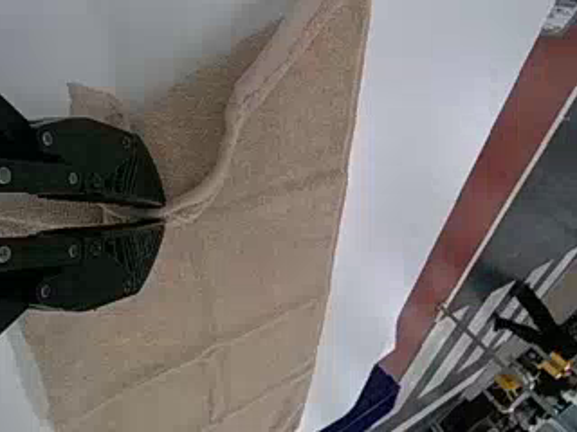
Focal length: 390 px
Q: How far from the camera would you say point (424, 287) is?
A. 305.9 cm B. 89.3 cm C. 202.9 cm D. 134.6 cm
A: A
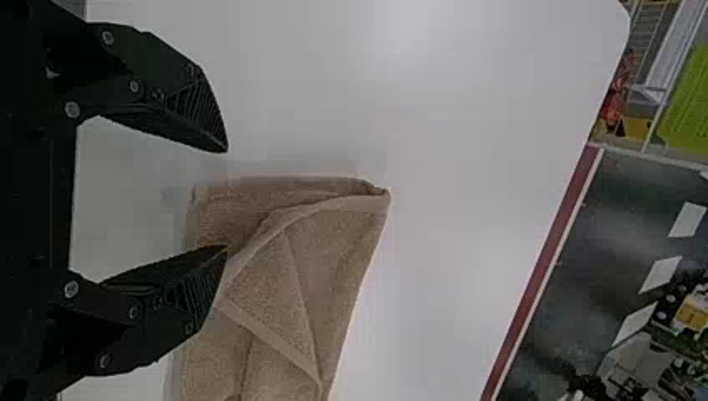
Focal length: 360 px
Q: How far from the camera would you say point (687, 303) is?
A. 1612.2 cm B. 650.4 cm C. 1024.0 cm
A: B
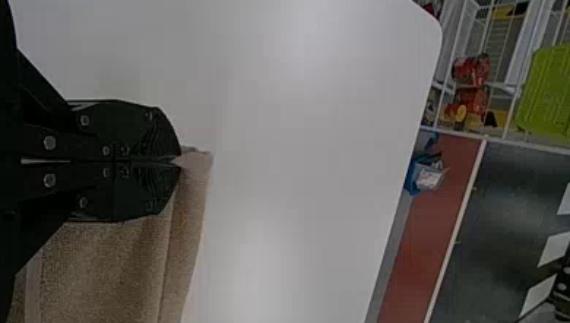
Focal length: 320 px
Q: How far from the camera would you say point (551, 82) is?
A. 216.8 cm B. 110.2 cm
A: B
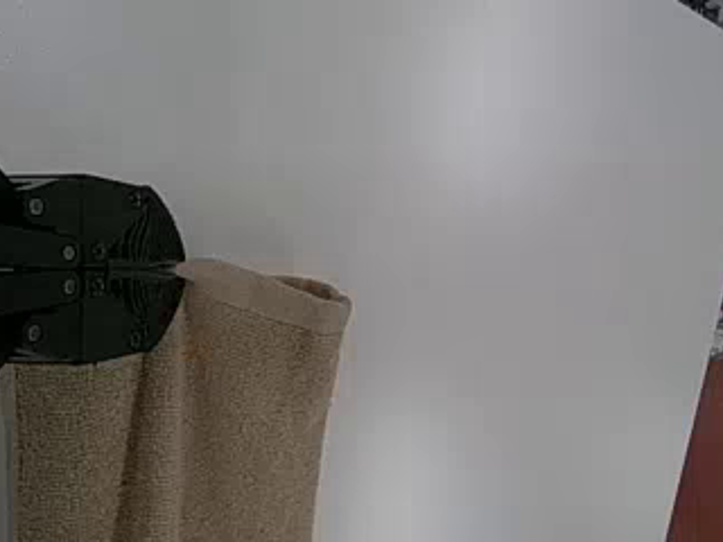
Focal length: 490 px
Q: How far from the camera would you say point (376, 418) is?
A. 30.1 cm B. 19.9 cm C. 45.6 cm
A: A
